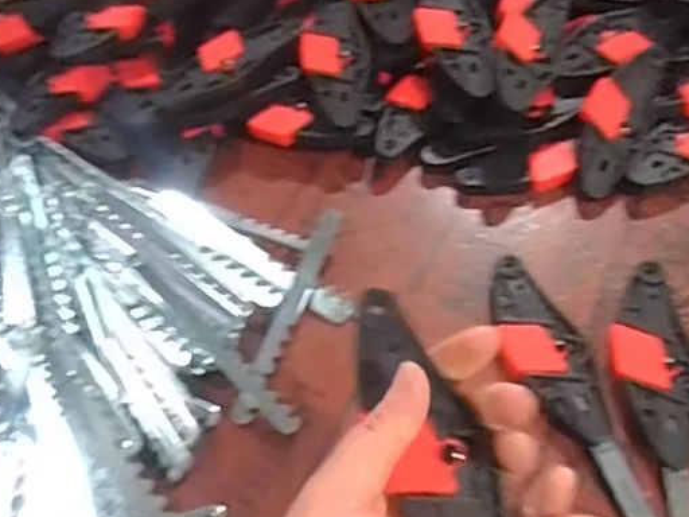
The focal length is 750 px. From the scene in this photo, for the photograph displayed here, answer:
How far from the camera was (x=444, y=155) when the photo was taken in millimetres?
530

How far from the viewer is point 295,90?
54.2 cm

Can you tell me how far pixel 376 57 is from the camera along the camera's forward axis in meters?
0.54

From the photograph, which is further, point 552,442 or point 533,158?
point 533,158

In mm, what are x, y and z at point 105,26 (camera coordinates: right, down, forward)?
(-177, -172, 552)

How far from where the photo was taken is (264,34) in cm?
55.6

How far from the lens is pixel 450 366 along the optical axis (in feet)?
1.00

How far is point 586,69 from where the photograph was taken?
53.3 cm

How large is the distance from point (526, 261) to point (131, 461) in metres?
0.27

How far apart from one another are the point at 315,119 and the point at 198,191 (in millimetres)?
99

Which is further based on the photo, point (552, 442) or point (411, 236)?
point (411, 236)

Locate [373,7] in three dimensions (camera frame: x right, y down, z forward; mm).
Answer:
(21, -185, 548)

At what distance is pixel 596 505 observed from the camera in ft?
1.29

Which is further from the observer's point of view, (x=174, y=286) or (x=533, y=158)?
(x=533, y=158)

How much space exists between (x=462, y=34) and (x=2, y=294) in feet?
1.15

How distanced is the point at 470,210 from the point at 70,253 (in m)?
0.26

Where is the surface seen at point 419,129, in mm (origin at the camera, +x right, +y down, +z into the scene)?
(54, -93, 537)

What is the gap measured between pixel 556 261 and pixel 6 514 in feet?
1.14

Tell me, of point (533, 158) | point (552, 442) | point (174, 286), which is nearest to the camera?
point (552, 442)

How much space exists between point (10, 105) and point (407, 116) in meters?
0.30

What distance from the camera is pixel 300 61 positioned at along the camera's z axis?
542 millimetres

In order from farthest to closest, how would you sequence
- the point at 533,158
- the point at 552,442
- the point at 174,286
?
the point at 533,158 > the point at 174,286 > the point at 552,442

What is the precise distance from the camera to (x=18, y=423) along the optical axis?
1.314 ft
